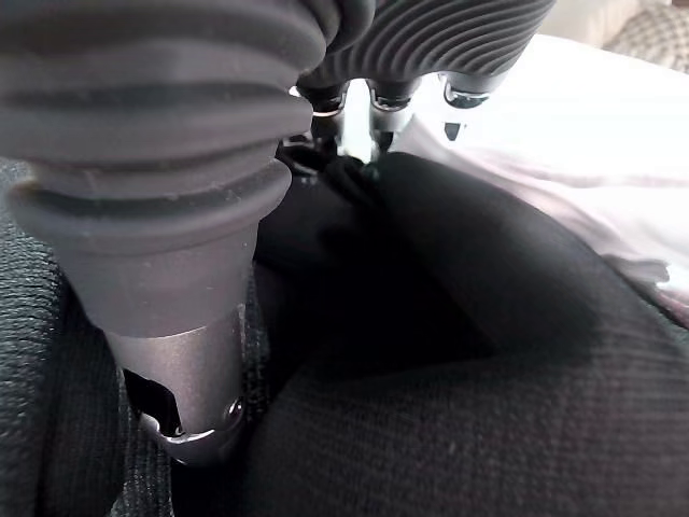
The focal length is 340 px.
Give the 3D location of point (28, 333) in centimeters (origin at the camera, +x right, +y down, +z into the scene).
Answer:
(-5.9, 1.1, 6.7)

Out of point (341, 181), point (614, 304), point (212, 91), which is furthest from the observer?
point (341, 181)

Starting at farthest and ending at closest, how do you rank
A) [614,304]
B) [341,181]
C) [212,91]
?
[341,181] > [614,304] > [212,91]

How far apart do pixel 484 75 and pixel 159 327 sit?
3.69 inches

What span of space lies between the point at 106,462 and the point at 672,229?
19.8 centimetres

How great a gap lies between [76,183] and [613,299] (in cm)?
9.2

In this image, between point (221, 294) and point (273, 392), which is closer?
point (221, 294)

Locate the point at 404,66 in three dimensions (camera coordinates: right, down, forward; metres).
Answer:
(0.019, -0.053, 0.087)

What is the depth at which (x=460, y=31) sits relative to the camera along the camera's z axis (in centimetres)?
7.1

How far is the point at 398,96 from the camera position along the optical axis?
0.410 ft

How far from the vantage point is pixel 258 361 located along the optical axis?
8.0 centimetres

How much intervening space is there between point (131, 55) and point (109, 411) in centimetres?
6.9

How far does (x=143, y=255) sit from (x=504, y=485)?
6.4 centimetres

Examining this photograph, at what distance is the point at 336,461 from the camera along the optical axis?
0.200 ft

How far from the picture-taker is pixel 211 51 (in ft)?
0.11

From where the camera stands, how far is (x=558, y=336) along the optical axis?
67 millimetres

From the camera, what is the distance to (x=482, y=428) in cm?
5.8

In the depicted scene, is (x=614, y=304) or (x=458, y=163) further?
(x=458, y=163)

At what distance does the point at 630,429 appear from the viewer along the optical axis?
0.05m

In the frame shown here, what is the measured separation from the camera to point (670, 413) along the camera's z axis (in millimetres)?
55

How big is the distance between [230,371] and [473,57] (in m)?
0.08

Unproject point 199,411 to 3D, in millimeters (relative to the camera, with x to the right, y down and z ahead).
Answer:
(-24, 26, 64)
